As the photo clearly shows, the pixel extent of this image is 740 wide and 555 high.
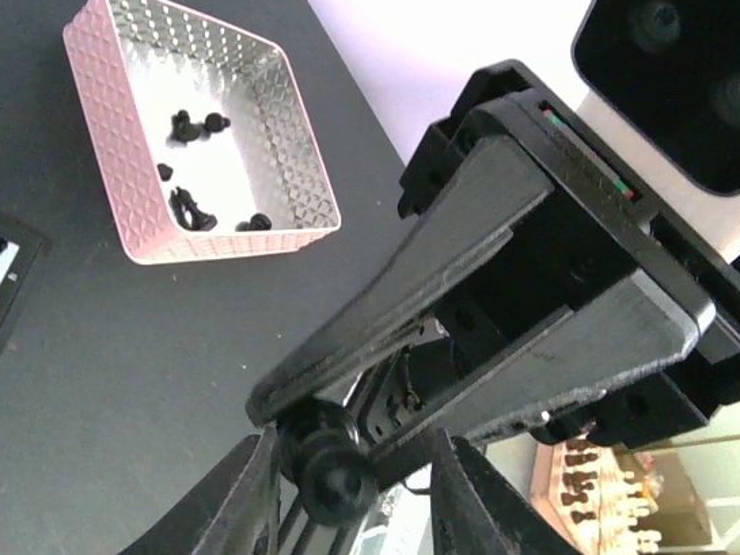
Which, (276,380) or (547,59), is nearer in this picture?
(276,380)

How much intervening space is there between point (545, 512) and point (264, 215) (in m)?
0.501

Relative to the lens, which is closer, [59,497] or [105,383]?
[59,497]

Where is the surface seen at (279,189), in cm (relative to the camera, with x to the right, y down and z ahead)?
(-8.0, -7.7, 46.6)

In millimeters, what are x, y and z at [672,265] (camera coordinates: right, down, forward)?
(66, -3, 117)

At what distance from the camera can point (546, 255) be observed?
131mm

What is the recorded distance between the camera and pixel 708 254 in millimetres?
125

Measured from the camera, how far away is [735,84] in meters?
0.085

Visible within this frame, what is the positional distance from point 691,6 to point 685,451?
3503mm

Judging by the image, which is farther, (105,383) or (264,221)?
(264,221)

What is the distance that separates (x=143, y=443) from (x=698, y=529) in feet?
12.284

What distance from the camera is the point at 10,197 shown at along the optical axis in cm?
27.8

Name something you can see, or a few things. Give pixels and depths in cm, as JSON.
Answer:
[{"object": "worktop", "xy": [122, 399], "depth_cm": 29.3}]

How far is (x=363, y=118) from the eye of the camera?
649 mm

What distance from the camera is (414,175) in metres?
0.165

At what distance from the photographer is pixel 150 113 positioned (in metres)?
0.374

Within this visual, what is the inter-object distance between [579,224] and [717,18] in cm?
4.7

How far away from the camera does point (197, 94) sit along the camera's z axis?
16.56 inches
